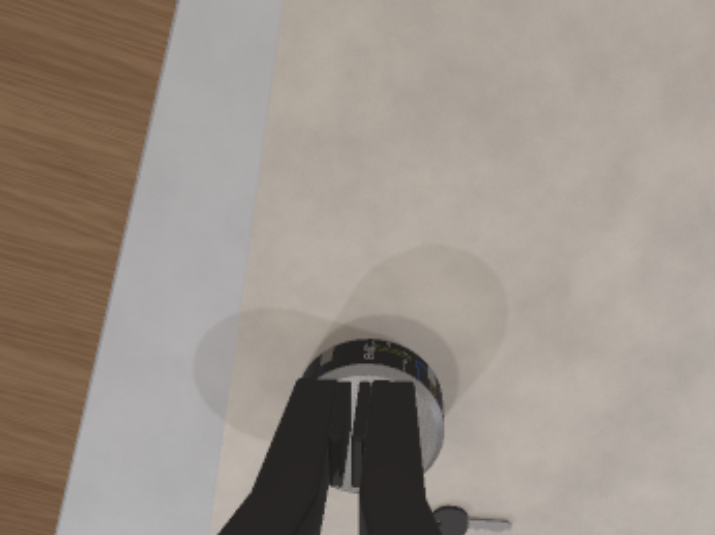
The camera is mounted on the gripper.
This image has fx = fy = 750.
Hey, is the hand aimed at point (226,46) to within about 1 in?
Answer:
no
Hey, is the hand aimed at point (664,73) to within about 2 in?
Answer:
no
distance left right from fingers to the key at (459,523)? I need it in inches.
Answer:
1.3 in right
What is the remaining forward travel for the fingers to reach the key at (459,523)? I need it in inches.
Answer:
10.2 in
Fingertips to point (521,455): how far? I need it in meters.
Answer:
0.358 m
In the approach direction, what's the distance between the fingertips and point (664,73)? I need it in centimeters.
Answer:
27.1 cm
